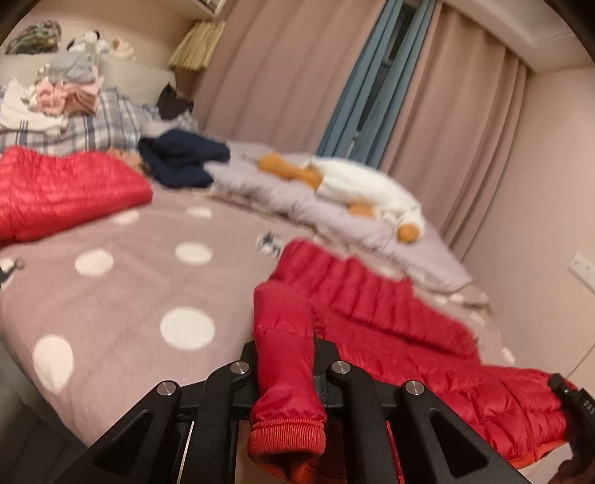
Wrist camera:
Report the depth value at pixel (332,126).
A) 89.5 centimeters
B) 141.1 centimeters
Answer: B
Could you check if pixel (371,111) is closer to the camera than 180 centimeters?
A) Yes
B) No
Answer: A
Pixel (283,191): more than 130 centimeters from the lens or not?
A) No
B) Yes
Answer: A
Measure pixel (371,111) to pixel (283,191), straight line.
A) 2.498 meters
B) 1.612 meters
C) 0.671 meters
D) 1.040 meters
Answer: D
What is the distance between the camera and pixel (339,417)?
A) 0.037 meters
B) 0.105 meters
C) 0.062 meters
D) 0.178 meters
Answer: C
